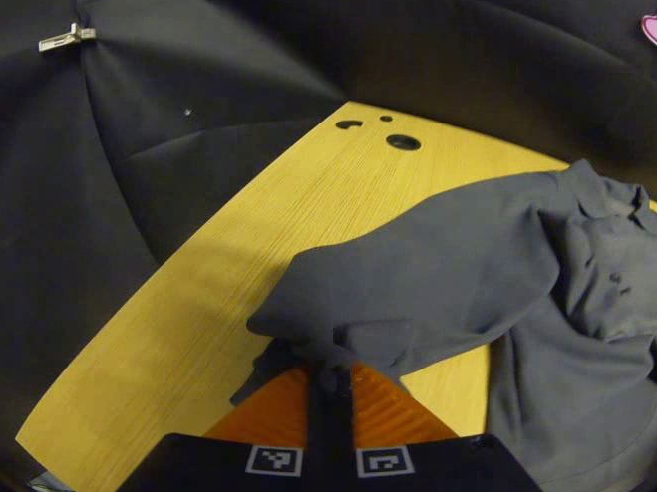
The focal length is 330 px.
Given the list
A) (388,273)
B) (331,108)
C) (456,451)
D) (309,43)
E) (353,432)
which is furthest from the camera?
(331,108)

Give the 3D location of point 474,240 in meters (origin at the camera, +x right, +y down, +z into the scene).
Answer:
(0.139, -0.004, 0.284)

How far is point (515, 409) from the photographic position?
169 millimetres

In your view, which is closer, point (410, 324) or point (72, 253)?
point (410, 324)

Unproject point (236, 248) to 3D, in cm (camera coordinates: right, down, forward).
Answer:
(-8.8, 0.3, 29.8)

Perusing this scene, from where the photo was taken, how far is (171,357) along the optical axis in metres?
0.206

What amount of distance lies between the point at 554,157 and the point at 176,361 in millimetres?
641

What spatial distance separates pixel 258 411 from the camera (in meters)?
0.098

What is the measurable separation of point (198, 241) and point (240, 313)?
4.24 inches

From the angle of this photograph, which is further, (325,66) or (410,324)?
(325,66)

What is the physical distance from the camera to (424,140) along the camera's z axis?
0.471m

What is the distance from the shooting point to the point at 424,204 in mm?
313

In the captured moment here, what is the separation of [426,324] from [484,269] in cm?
8.9

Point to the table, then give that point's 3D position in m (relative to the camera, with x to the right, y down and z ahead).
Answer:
(194, 306), at (-0.110, 0.058, 0.244)

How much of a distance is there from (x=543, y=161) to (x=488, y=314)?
0.405m

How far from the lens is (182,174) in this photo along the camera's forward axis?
54.8 centimetres

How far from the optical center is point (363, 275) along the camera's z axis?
24.9 cm

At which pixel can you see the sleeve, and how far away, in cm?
(423, 286), 24.8 cm

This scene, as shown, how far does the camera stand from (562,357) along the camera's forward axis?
0.629 ft
